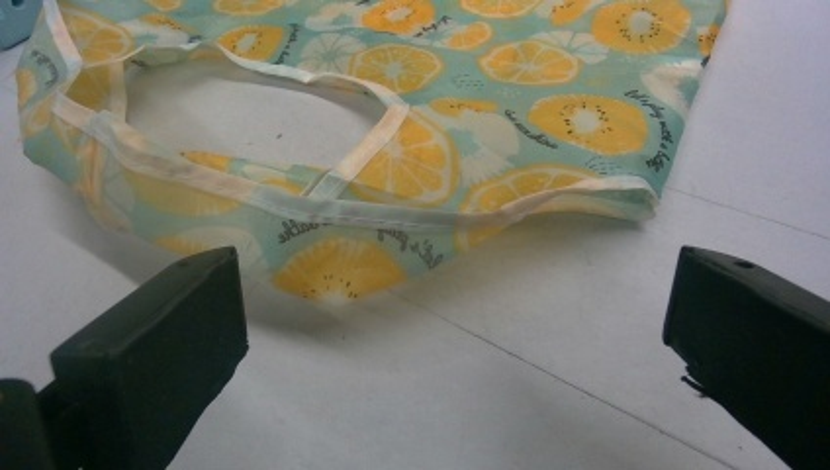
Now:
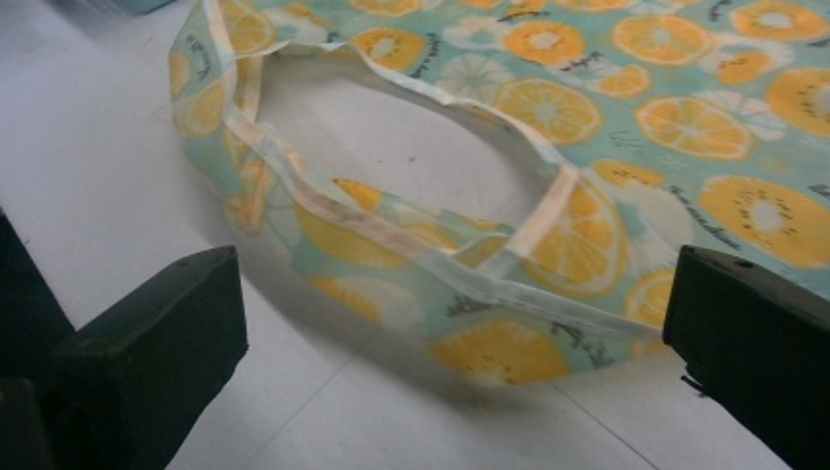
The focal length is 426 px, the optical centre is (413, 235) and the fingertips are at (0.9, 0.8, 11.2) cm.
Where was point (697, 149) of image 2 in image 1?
[533, 80]
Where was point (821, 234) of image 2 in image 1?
[632, 128]
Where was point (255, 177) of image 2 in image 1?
[90, 156]
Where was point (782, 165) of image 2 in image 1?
[602, 80]
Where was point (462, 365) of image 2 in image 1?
[307, 289]
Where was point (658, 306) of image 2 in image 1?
[490, 209]
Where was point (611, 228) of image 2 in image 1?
[444, 150]
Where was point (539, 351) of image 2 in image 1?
[372, 261]
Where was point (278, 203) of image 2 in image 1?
[111, 174]
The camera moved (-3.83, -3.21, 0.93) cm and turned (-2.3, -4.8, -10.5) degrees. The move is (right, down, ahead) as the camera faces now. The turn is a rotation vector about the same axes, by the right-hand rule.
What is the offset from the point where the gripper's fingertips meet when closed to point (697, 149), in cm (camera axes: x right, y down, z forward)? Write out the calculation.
In image 1: (533, 80)
Lens distortion: small
Without the rotation = (533, 80) rotated by (2.3, 4.8, 10.5) degrees = (604, 84)
Parallax in x = 604 - 697 = -93 px
Pixels from centre = 604 - 413 = 191 px
Depth = (focal length · move right - pixels from centre · move ahead) / parallax = (426 · (-3.83) - 191 · 0.93) / (-93) = (-1631.58 - 177.63) / (-93) = -1809.21 / (-93) = 19.5 cm
Right of the camera ≈ 13.2 cm
Down from the camera ≈ -4.0 cm
Offset = (right, down, depth) - fingertips = (13.2, -4.0, 19.5) - (0.9, 0.8, 11.2) = (12.3, -4.8, 8.3) cm
Between the fingers? no
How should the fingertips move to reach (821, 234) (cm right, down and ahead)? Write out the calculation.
In image 1: (632, 128)
Lens distortion: small
Without the rotation = (632, 128) rotated by (2.3, 4.8, 10.5) degrees = (700, 152)
Parallax in x = 700 - 821 = -121 px
Pixels from centre = 700 - 413 = 287 px
Depth = (focal length · move right - pixels from centre · move ahead) / parallax = (426 · (-3.83) - 287 · 0.93) / (-121) = (-1631.58 - 266.91) / (-121) = -1898.49 / (-121) = 15.7 cm
Right of the camera ≈ 15.2 cm
Down from the camera ≈ -0.1 cm
Offset = (right, down, depth) - fingertips = (15.2, -0.1, 15.7) - (0.9, 0.8, 11.2) = (14.3, -0.9, 4.5) cm
Between the fingers? no
